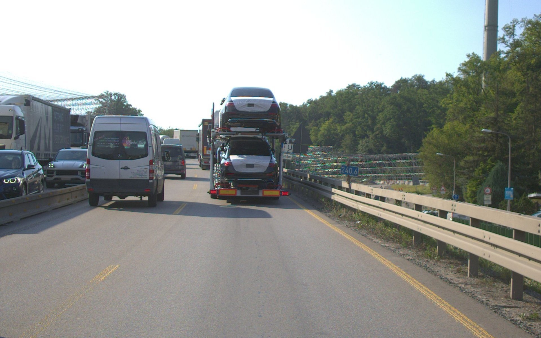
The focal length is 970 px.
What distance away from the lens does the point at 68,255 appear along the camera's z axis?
1443cm

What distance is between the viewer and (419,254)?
14984mm

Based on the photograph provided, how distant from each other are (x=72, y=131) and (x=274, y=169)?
25.8 m

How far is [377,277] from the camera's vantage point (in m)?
12.0

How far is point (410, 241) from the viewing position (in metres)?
16.9

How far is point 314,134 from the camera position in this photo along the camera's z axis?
4640 centimetres

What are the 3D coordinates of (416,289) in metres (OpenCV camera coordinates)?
(1.69, 1.41, 11.05)

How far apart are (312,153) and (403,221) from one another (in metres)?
37.7

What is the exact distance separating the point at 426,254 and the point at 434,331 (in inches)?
258

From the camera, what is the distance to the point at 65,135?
167 feet

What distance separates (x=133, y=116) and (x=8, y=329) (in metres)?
18.7

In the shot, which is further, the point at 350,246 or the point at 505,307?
the point at 350,246

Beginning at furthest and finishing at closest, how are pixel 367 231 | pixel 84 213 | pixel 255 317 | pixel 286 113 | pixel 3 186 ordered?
pixel 286 113
pixel 3 186
pixel 84 213
pixel 367 231
pixel 255 317

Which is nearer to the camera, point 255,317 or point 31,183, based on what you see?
point 255,317

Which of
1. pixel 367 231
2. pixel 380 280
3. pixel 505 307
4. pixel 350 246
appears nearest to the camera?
pixel 505 307

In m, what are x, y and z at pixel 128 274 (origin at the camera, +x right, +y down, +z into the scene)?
(-1.77, 1.37, 12.14)

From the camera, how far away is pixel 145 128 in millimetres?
26731

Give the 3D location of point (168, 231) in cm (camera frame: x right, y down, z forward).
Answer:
(-193, 127, 1864)

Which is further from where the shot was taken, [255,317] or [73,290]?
[73,290]

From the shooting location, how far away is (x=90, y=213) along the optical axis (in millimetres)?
24235

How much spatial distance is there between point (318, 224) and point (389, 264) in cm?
809

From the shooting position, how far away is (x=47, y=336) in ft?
26.4

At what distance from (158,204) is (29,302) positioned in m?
17.8
